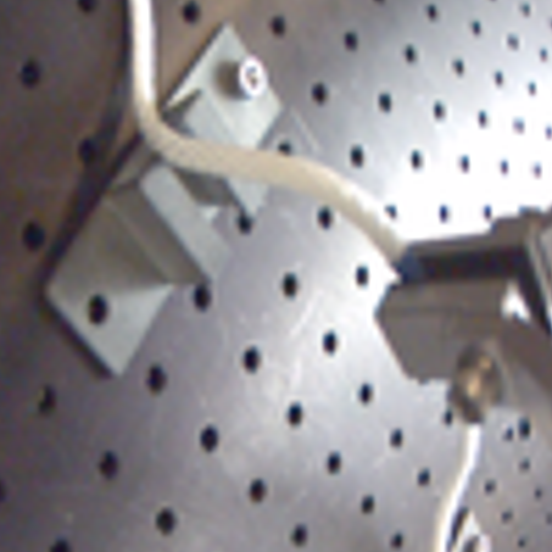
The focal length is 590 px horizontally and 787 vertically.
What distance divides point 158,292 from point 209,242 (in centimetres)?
2.7

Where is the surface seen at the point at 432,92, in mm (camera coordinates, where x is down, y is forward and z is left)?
(-61, 247, -68)

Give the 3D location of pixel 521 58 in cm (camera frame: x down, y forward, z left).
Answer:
(-9.0, 29.4, -13.4)

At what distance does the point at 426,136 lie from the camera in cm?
24.5

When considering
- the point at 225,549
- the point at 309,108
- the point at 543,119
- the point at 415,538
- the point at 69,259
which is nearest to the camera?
the point at 69,259

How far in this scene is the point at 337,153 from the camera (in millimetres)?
215

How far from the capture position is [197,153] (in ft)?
0.467

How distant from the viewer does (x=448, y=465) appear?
0.838 feet

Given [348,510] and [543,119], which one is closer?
[348,510]

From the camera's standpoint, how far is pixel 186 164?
0.145m

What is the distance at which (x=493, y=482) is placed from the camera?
280mm

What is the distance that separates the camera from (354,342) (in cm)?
22.0

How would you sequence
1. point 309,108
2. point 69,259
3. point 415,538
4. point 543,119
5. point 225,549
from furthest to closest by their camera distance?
point 543,119 → point 415,538 → point 309,108 → point 225,549 → point 69,259

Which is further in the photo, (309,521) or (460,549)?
(460,549)

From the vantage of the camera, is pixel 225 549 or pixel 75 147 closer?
pixel 75 147

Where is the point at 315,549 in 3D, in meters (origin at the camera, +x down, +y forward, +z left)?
(0.077, 0.210, -0.015)

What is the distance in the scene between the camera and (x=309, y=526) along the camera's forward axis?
0.683ft

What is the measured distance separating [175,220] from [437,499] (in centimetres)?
16.8

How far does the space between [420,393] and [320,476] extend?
59 mm

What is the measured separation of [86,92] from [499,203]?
8.03 inches

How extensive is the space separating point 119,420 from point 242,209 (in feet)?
0.193

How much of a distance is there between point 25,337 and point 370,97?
145mm

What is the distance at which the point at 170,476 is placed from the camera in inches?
6.91
